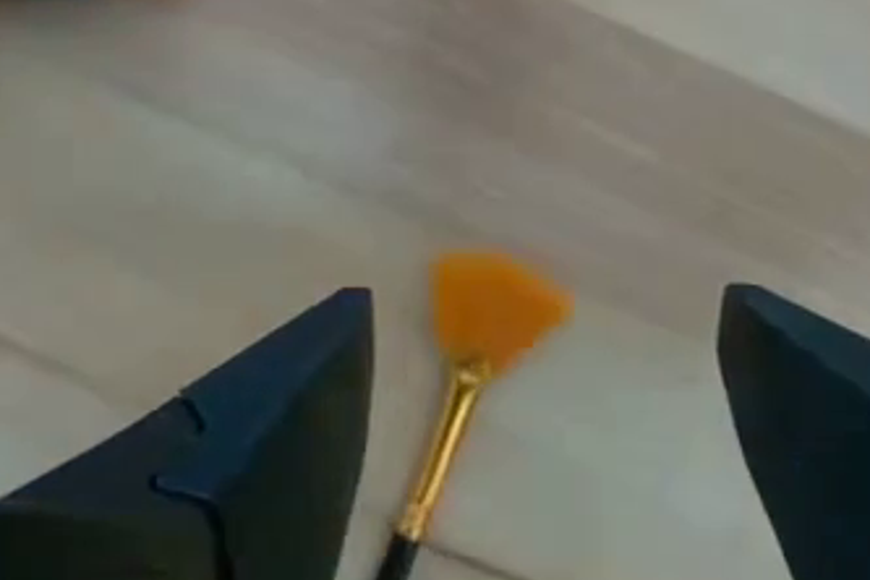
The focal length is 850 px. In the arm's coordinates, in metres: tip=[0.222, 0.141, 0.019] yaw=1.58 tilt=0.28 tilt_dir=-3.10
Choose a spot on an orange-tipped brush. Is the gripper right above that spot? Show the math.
Orange-tipped brush: at (500, 306)
Going straight down, the gripper lands at: (552, 283)
Gap right in the picture ≈ -0.008 m
Gap up in the picture ≈ -0.004 m
Picture right, in the arm's axes = (cos(yaw), sin(yaw)) = (cos(1.58), sin(1.58)) = (-0.009, 1.000)
Picture up, in the arm's axes = (-sin(yaw), cos(yaw)) = (-1.000, -0.009)
Move = gap right · picture right + gap up · picture up = -0.008 · (-0.009, 1.000) + (-0.004) · (-1.000, -0.009) = (0.004, -0.008) m
Goal = tip + move = (0.222, 0.141) + (0.004, -0.008) = (0.226, 0.133) m
Distance to move = √(0.004² + (-0.008)²) = 0.009 m
Lined up (within 0.02 m)? 0.009 < 0.02, so yes
